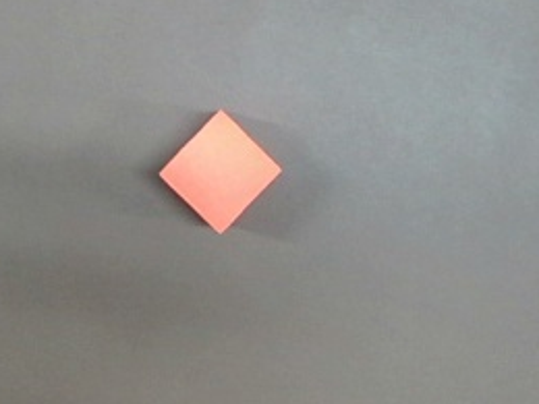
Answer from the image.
the orange block @ (220, 170) depth (centimetres):
54.6
the orange block @ (220, 170) width estimate (centimetres):
5.9
